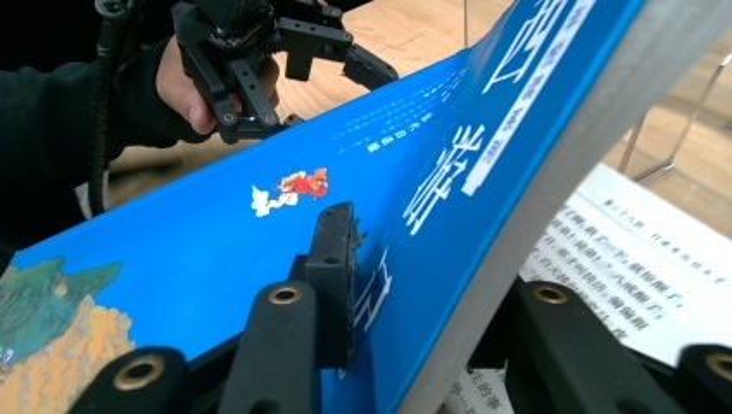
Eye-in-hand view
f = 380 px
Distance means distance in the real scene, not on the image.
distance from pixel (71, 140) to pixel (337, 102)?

23.4cm

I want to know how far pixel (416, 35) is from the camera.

45.1cm

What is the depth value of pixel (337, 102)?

39.0cm

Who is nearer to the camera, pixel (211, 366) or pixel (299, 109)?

pixel (211, 366)

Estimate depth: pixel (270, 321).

6.2cm

